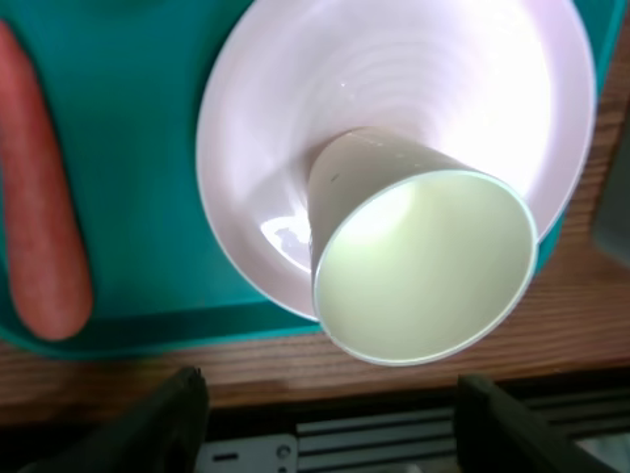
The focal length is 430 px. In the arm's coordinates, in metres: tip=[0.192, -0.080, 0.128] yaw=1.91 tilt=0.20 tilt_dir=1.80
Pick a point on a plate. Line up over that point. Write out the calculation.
Plate: at (463, 72)
Spot straight below the gripper: (278, 186)
Error right in the picture ~ 0.087 m
Error up in the picture ~ 0.052 m
Picture right, in the arm's axes = (cos(yaw), sin(yaw)) = (cos(1.91), sin(1.91)) = (-0.333, 0.943)
Picture up, in the arm's axes = (-sin(yaw), cos(yaw)) = (-0.943, -0.333)
Move = error right * picture right + error up * picture up = 0.087 * (-0.333, 0.943) + 0.052 * (-0.943, -0.333) = (-0.078, 0.065) m
Target = tip + move = (0.192, -0.080) + (-0.078, 0.065) = (0.114, -0.015) m
Distance to move = sqrt((-0.078)**2 + 0.065**2) = 0.102 m
Already lined up (within 0.02 m)? 0.102 >= 0.02, so no
